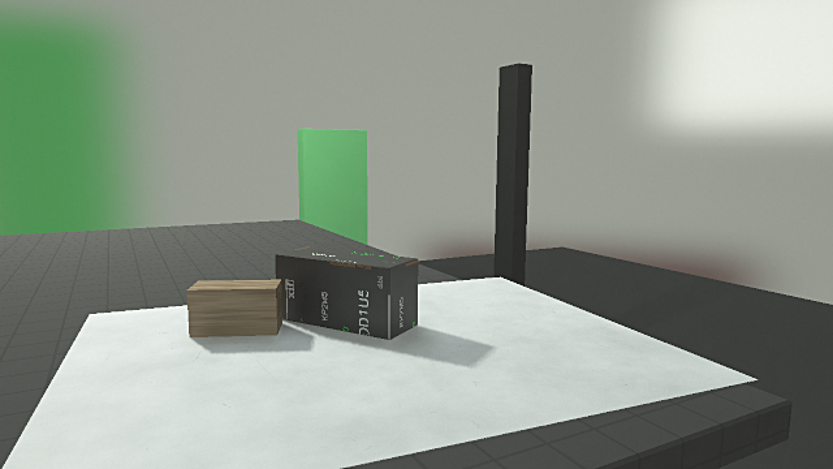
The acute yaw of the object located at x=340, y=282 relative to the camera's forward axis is 61 deg.
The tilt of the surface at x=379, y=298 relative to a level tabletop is 90 deg.
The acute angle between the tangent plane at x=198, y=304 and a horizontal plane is 90 deg.
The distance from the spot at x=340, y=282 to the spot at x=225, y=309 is 10.2 centimetres.
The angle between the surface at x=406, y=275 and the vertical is 0 deg.
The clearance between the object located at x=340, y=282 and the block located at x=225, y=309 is 0.8 centimetres.
